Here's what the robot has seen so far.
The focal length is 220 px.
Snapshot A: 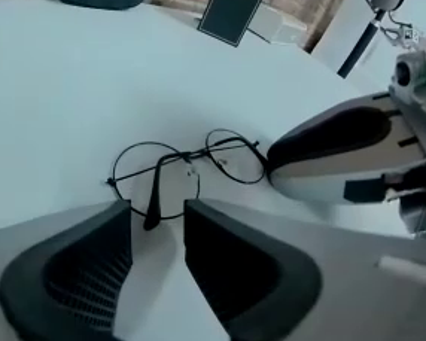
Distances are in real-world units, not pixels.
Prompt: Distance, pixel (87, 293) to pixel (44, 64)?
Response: Pixel (87, 293) and pixel (44, 64) sit about 17.8cm from each other.

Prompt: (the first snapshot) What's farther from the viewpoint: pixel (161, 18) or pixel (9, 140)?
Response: Of pixel (161, 18) and pixel (9, 140), the one with the larger depth is pixel (161, 18).

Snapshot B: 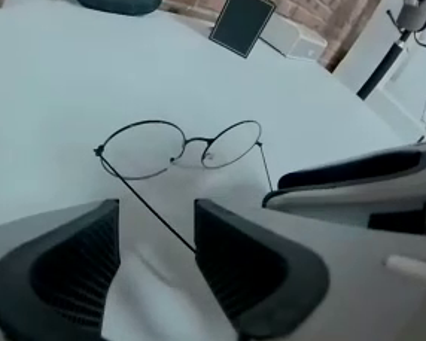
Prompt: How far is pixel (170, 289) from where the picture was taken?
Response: Pixel (170, 289) is at a depth of 13.3cm.

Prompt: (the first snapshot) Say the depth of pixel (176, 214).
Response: The distance from the camera to pixel (176, 214) is 14.0cm.

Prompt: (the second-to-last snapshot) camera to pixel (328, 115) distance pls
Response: The estimated depth of pixel (328, 115) from the camera is 16.9cm.

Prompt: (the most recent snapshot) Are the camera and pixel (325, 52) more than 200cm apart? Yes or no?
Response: no

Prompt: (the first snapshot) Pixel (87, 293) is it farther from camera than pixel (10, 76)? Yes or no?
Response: no

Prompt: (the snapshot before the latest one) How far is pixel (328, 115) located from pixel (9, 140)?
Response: A straight line from pixel (328, 115) to pixel (9, 140) would be 22.1cm long.

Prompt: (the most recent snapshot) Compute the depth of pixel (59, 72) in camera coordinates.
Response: Pixel (59, 72) lies at roughly 16.3cm from the camera.

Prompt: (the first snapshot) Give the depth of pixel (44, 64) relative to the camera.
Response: The depth at pixel (44, 64) is 14.1cm.

